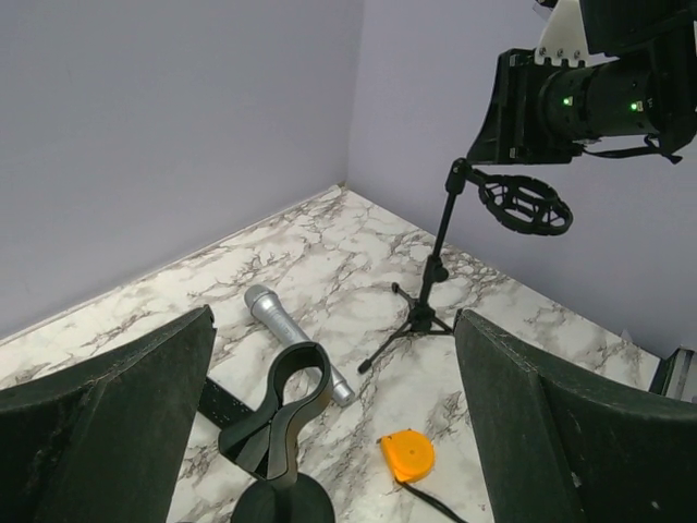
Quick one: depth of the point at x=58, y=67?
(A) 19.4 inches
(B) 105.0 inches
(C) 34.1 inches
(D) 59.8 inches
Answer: (A) 19.4 inches
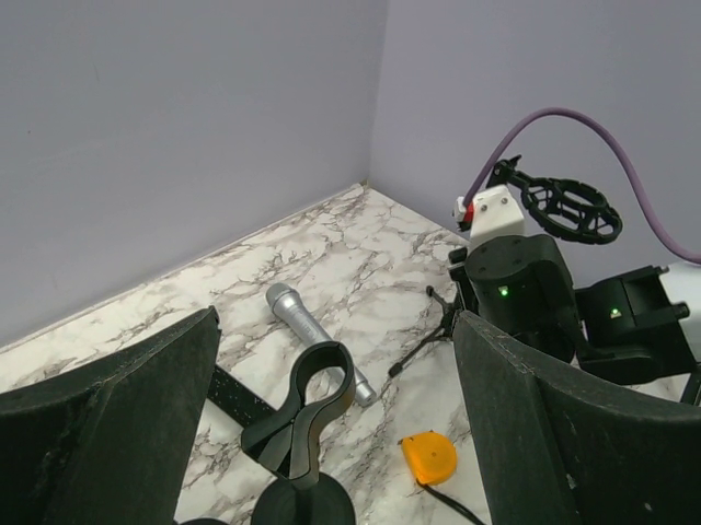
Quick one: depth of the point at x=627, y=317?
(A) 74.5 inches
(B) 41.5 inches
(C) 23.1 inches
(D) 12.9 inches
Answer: (D) 12.9 inches
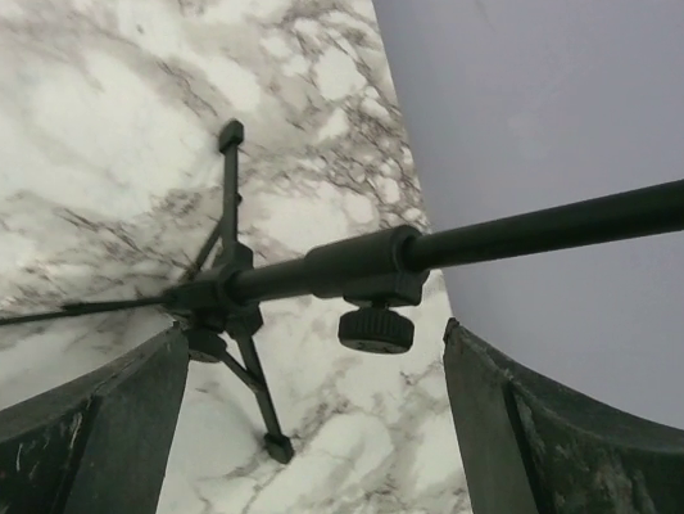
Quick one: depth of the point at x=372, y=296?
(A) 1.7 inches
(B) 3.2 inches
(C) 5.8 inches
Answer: (C) 5.8 inches
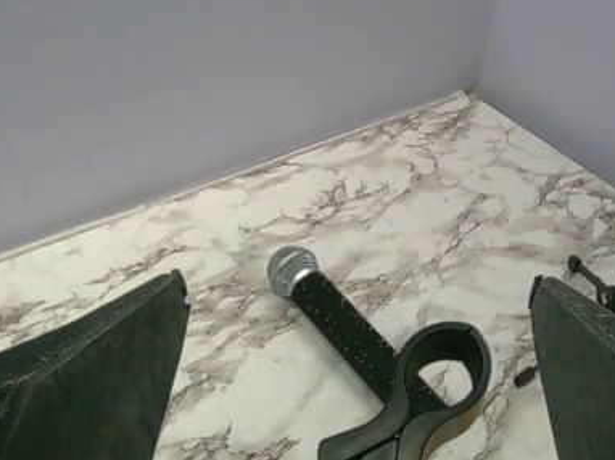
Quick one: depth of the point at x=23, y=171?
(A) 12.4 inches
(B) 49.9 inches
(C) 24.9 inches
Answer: (C) 24.9 inches
